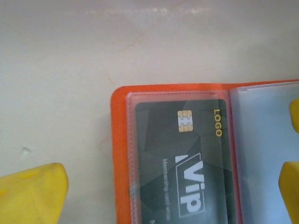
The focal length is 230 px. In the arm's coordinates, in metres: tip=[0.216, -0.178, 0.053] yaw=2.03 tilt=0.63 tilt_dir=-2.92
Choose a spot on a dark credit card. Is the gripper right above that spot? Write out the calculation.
Dark credit card: pixel (177, 143)
Spot straight below the gripper: (167, 167)
Error right in the picture ≈ 0.005 m
Error up in the picture ≈ 0.011 m
Picture right, in the arm's axes = (cos(yaw), sin(yaw)) = (cos(2.03), sin(2.03)) = (-0.443, 0.896)
Picture up, in the arm's axes = (-sin(yaw), cos(yaw)) = (-0.896, -0.443)
Move = error right × picture right + error up × picture up = 0.005 × (-0.443, 0.896) + 0.011 × (-0.896, -0.443) = (-0.012, 0.000) m
Goal = tip + move = (0.216, -0.178) + (-0.012, 0.000) = (0.204, -0.178) m
Distance to move = √((-0.012)² + 0.000²) = 0.012 m
Lined up (within 0.02 m)? 0.012 < 0.02, so yes
